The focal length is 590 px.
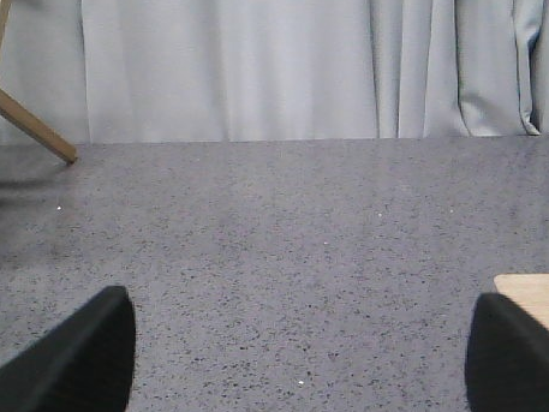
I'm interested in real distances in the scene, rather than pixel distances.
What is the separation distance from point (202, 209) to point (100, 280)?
132 millimetres

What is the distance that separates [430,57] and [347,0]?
0.123 m

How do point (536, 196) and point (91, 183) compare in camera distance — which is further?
point (91, 183)

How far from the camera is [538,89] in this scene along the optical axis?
0.722 m

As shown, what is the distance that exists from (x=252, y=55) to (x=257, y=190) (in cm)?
18.5

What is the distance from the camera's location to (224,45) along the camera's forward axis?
27.92 inches

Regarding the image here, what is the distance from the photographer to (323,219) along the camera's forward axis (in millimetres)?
569

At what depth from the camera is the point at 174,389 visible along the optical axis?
0.393 m

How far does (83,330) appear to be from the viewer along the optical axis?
94 mm

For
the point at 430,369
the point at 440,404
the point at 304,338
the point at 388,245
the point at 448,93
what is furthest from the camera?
the point at 448,93

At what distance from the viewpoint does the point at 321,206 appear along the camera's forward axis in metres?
0.592

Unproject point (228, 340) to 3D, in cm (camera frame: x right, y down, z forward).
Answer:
(-3.2, 9.4, 43.0)

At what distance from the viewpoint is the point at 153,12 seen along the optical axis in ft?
2.234

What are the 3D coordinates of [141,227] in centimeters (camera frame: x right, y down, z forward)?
(-12.6, 2.0, 57.3)

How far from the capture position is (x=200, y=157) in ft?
2.328

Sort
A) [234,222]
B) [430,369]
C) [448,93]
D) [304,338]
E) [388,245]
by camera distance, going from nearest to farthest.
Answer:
1. [430,369]
2. [304,338]
3. [388,245]
4. [234,222]
5. [448,93]

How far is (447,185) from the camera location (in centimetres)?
61.1

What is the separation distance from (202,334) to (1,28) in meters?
0.356

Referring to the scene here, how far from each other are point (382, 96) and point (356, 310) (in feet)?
1.247

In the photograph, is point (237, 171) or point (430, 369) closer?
point (430, 369)

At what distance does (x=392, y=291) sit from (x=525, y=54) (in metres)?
0.392

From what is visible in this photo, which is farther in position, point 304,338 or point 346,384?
point 304,338

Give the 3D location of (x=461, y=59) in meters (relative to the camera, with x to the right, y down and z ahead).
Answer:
(0.235, -0.184, 0.724)
